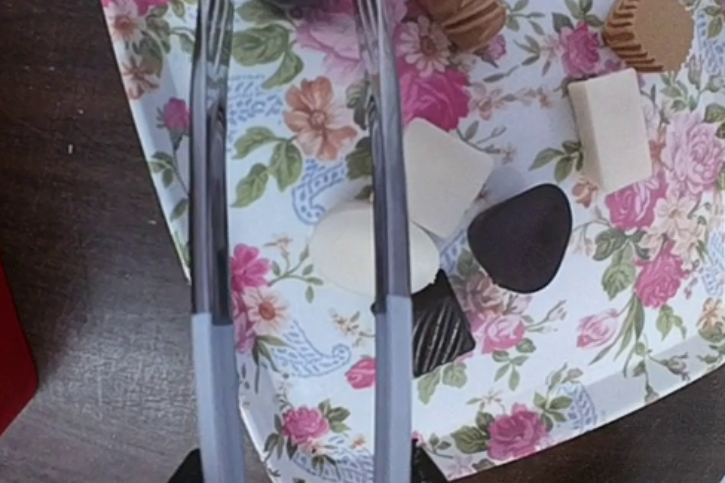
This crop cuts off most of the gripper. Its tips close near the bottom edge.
Where's the tan chocolate located at column 651, row 27 relative to the claw, left or right?

Going by the photo, right.

If the hand keeps moving straight where it points, how far until the fingertips are level with the tan chocolate located at column 651, row 27, in cm?

I'd say 7.3 cm.

Tool frame: the dark heart-shaped chocolate located at column 519, row 238's up/down offset from the tool axis, in cm?

About 2.1 cm up.

Please tell me the depth of the floral-printed tray located at column 651, row 302 as seen from the camera. Measure in cm.

16.2 cm from the camera.

What lateral offset separates the dark heart-shaped chocolate located at column 519, row 238 from the gripper's fingertips, in cm?

6.2 cm to the right.

How much reach is still needed along the approach axis to get level with the dark heart-shaped chocolate located at column 519, row 238, in cm?

6.0 cm forward.

Is the floral-printed tray located at column 651, row 302 on the left or right of the gripper as seen in the photo?

The floral-printed tray located at column 651, row 302? right.

